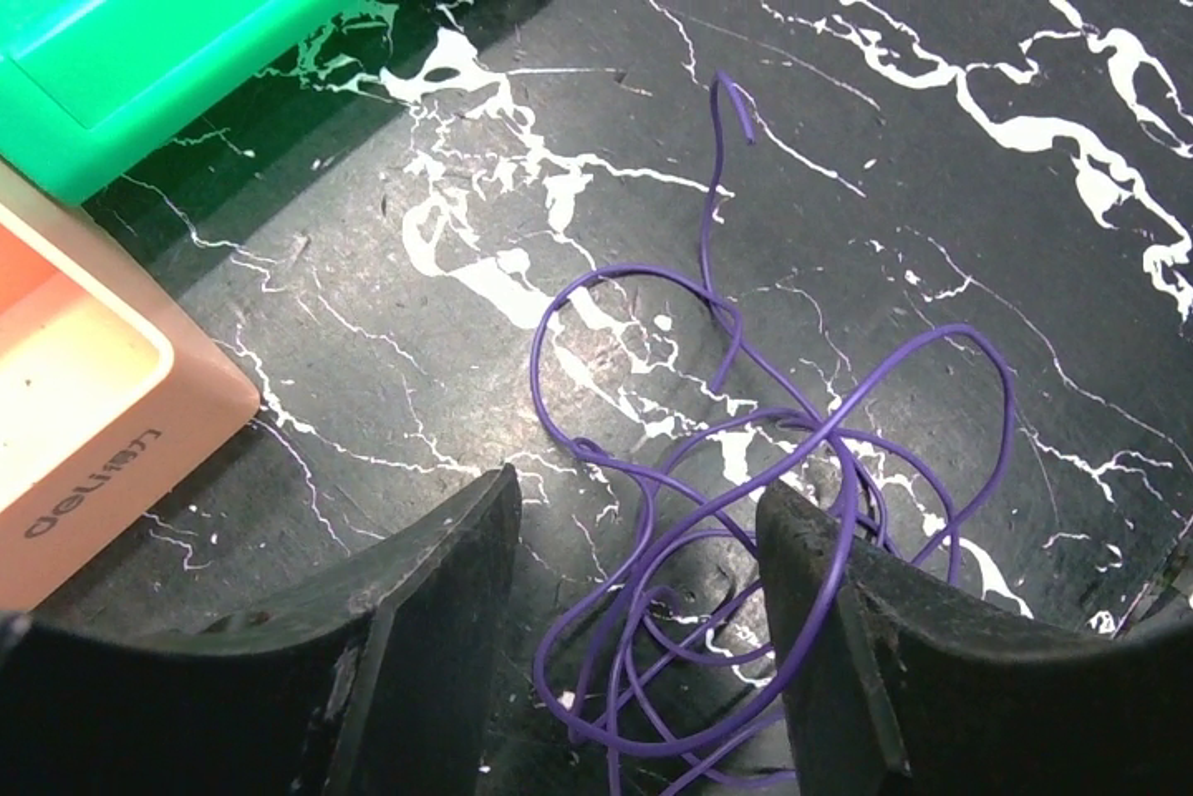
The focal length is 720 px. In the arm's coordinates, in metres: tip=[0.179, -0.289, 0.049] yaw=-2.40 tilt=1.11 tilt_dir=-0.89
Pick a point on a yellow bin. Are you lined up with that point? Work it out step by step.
Yellow bin: pixel (78, 460)
Where the gripper would land if lowered straight down: (618, 505)
Gap right in the picture ≈ -0.106 m
Gap up in the picture ≈ 0.004 m
Picture right, in the arm's axes = (cos(yaw), sin(yaw)) = (cos(-2.40), sin(-2.40)) = (-0.737, -0.675)
Picture up, in the arm's axes = (-sin(yaw), cos(yaw)) = (0.675, -0.737)
Move = gap right × picture right + gap up × picture up = -0.106 × (-0.737, -0.675) + 0.004 × (0.675, -0.737) = (0.081, 0.069) m
Goal = tip + move = (0.179, -0.289) + (0.081, 0.069) = (0.260, -0.220) m
Length of the move = √(0.081² + 0.069²) = 0.106 m
Lined up (within 0.02 m)? 0.106 ≥ 0.02, so no
